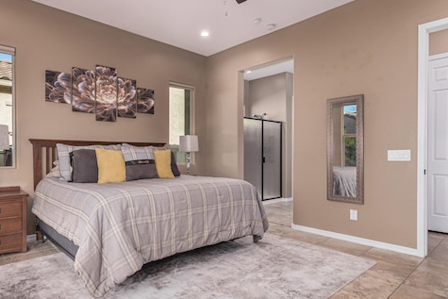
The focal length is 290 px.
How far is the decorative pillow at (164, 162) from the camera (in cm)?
386.3
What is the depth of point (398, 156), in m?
3.210
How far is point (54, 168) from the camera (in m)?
3.527
